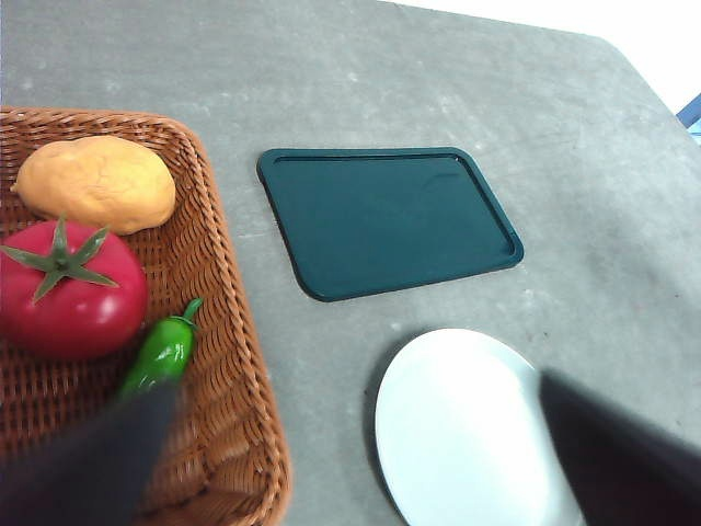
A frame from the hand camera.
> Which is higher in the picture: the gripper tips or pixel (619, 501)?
the gripper tips
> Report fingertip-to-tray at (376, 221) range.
0.370 m
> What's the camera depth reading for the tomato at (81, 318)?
0.268 m
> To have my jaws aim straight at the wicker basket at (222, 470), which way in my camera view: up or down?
down
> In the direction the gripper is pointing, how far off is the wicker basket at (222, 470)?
0.130 m
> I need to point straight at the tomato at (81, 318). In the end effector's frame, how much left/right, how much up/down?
left by 0.149 m, down by 0.050 m
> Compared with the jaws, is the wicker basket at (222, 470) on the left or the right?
left
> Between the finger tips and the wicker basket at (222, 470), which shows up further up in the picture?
the finger tips
